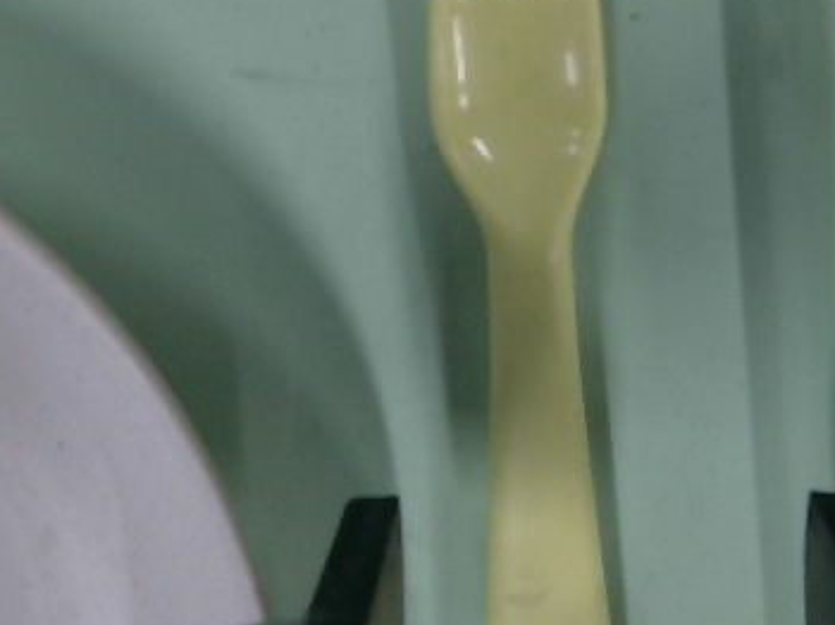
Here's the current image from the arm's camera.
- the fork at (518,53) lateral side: left
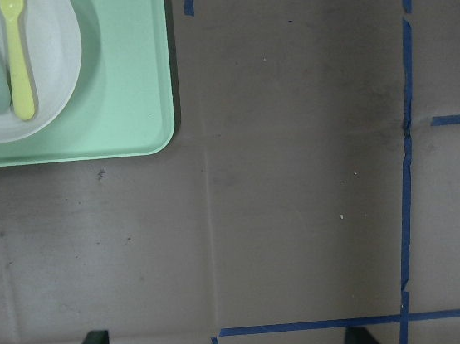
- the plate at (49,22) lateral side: left
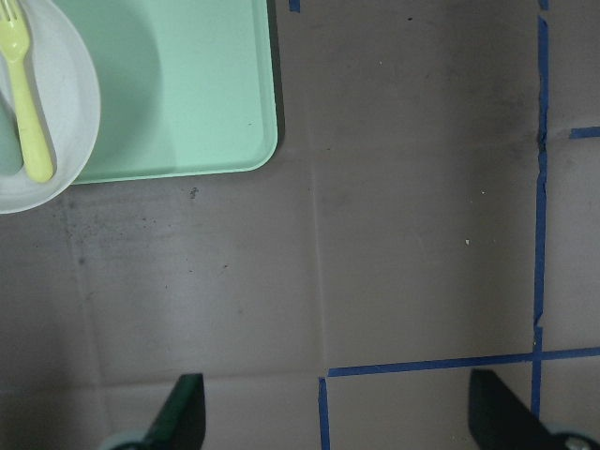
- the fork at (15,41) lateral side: left
